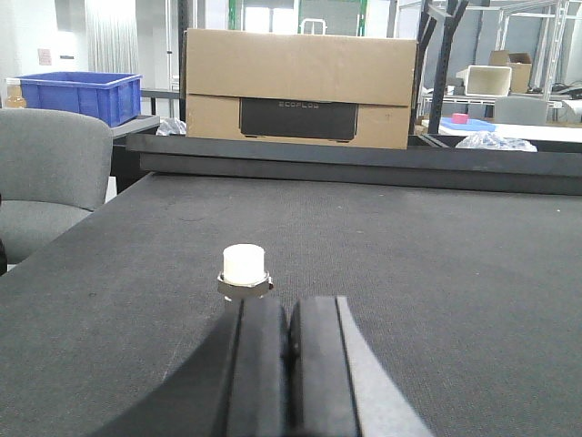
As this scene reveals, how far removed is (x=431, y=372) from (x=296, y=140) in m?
0.627

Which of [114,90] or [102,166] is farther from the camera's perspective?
[114,90]

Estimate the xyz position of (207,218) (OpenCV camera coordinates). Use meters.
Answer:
(-0.108, 0.030, 0.669)

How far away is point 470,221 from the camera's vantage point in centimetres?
70.2

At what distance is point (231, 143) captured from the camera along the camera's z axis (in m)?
0.901

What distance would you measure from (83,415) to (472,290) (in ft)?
1.252

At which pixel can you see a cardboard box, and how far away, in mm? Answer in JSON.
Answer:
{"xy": [300, 86], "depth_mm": 895}

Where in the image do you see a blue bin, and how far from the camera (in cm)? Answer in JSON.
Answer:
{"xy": [77, 94], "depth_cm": 147.3}

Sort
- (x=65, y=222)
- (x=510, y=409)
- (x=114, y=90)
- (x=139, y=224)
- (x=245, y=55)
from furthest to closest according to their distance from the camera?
(x=114, y=90), (x=65, y=222), (x=245, y=55), (x=139, y=224), (x=510, y=409)

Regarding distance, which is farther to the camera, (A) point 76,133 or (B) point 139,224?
(A) point 76,133

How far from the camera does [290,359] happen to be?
0.084 metres

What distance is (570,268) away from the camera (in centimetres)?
54.1

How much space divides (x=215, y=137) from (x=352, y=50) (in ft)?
1.060

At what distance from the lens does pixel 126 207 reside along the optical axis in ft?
2.376

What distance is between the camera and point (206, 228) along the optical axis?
629mm

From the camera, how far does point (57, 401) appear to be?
11.90 inches

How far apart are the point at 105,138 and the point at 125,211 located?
496 mm

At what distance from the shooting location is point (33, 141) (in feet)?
3.750

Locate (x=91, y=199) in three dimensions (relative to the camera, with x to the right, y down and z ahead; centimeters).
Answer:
(-46.9, 0.3, 112.0)

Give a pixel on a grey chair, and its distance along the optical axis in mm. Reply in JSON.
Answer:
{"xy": [45, 182], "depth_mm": 1145}
